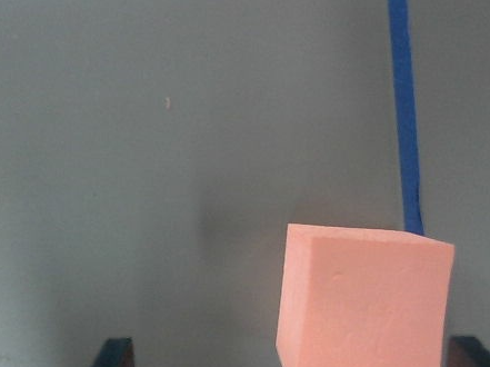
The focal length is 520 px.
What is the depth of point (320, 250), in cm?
20.0
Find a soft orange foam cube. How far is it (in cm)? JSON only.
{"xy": [365, 290], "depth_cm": 20.3}
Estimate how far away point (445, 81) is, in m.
0.26
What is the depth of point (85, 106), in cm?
24.7
